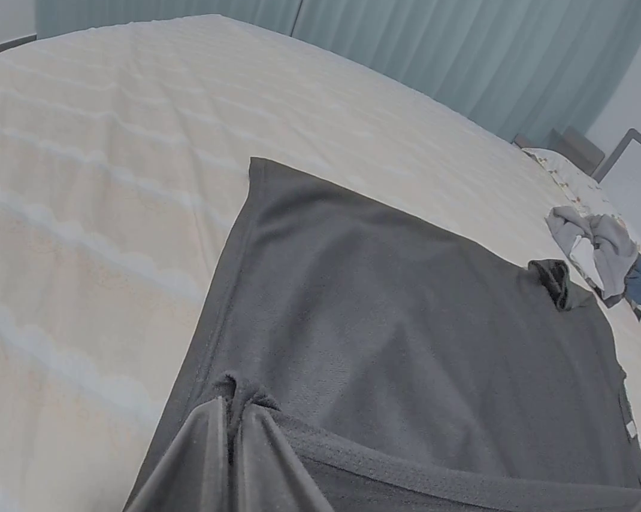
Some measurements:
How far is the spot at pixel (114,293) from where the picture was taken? The spot at pixel (114,293) sits 0.150 m from the camera.
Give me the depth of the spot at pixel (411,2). The picture puts the spot at pixel (411,2) at a depth of 1.193 m.
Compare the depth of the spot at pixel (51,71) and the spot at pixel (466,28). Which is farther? Depth comparison of the spot at pixel (51,71) and the spot at pixel (466,28): the farther is the spot at pixel (466,28).
